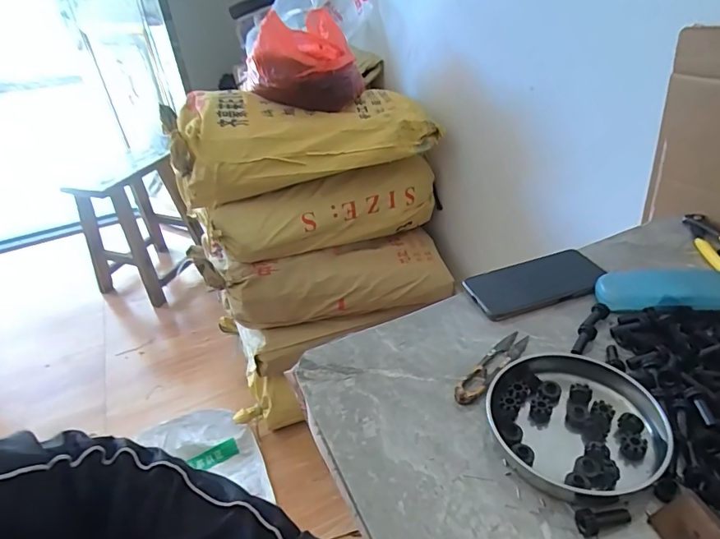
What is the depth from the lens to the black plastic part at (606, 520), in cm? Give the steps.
Opposite edges: (576, 525), (629, 512)
True span across the view ≈ 4.0 cm
Span in pixels = √((629 - 576)² + (525 - 512)²) = 55 px
Focal length ≈ 470 px
Distance = focal length × true span / span in pixels = 470 × 4.0 / 55 = 34.2 cm
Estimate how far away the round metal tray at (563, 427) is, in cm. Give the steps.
Opposite edges: (491, 428), (672, 429)
True span across the view ≈ 15.7 cm
Span in pixels = √((672 - 491)² + (429 - 428)²) = 181 px
Distance = focal length × true span / span in pixels = 470 × 15.7 / 181 = 40.8 cm
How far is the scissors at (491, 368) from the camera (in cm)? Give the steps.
Opposite edges: (527, 335), (459, 404)
True span across the view ≈ 9.8 cm
Span in pixels = √((527 - 459)² + (404 - 335)²) = 97 px
Distance = focal length × true span / span in pixels = 470 × 9.8 / 97 = 47.5 cm
